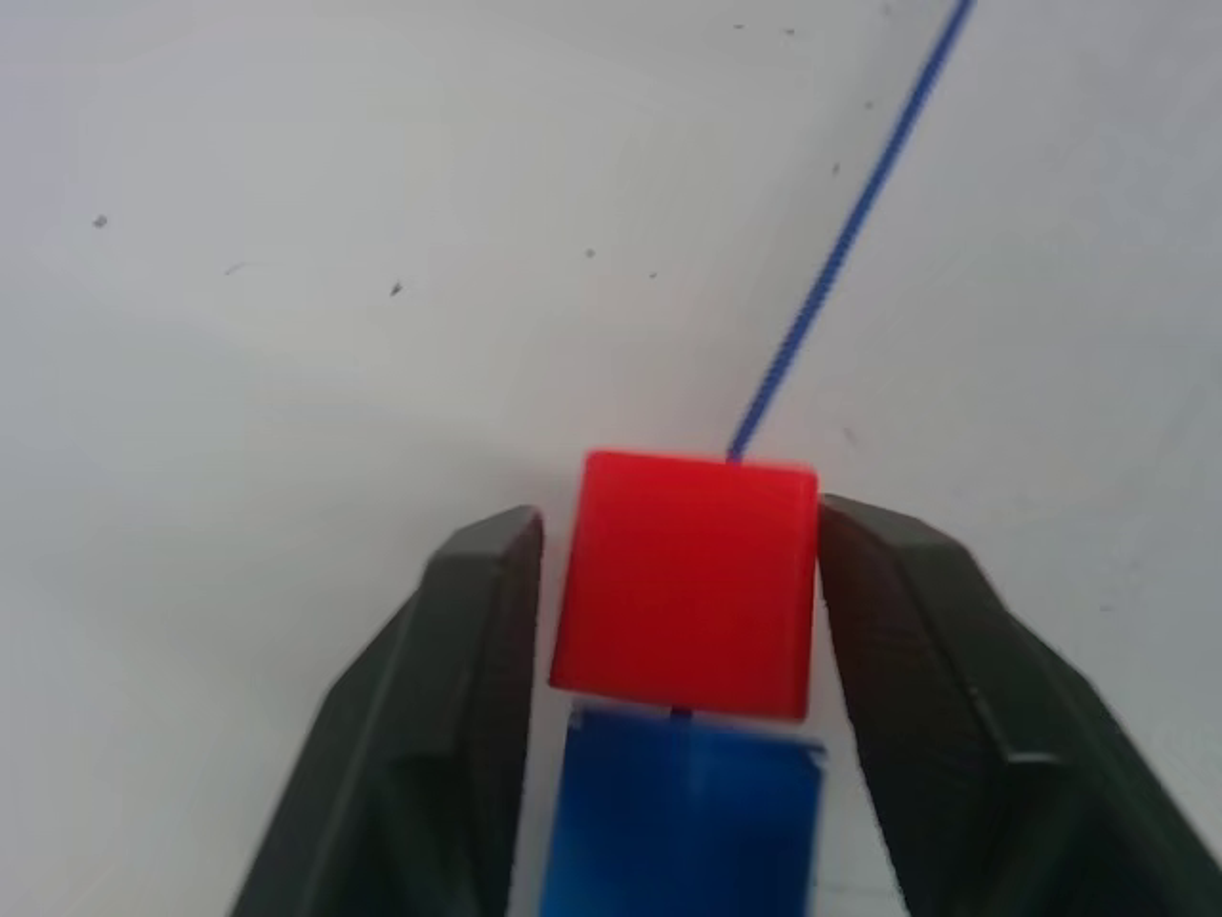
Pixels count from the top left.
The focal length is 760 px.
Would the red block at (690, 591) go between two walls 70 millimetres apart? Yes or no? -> Yes.
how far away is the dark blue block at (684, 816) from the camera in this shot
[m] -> 0.09 metres.
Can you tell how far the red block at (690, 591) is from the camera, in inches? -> 3 inches.
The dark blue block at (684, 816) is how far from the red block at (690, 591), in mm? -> 27 millimetres.
